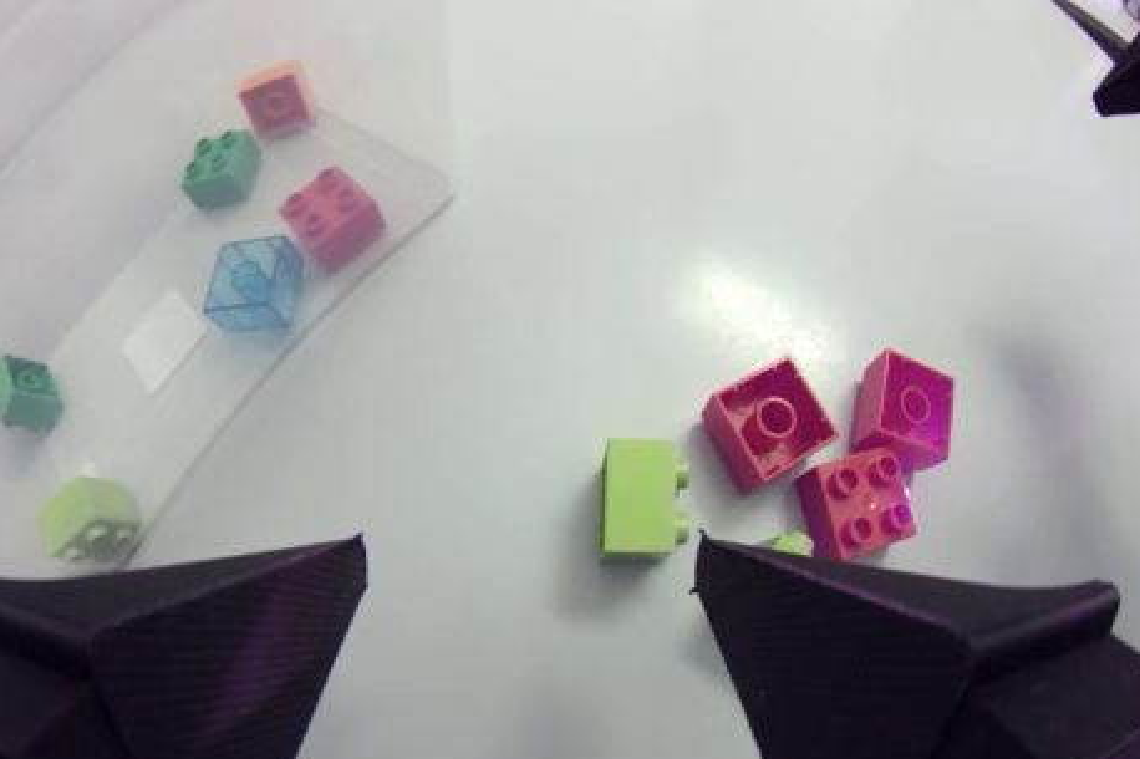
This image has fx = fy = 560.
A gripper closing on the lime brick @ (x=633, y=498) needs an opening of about 2 cm.
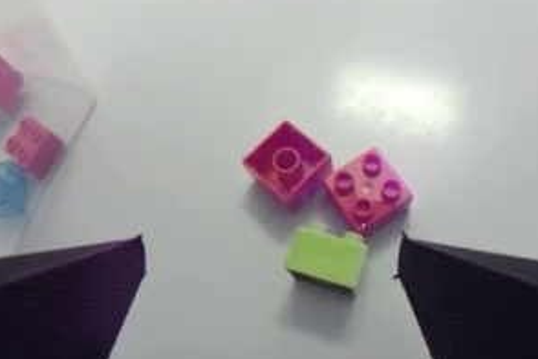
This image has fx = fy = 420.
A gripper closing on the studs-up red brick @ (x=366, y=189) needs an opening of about 3 cm.
